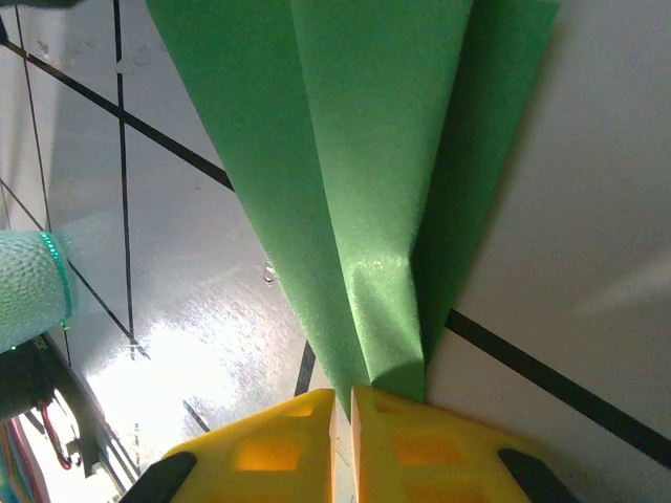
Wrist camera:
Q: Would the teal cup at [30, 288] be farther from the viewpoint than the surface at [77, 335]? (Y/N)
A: N
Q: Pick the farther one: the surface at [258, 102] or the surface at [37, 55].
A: the surface at [37, 55]
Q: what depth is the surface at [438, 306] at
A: 7.3 centimeters
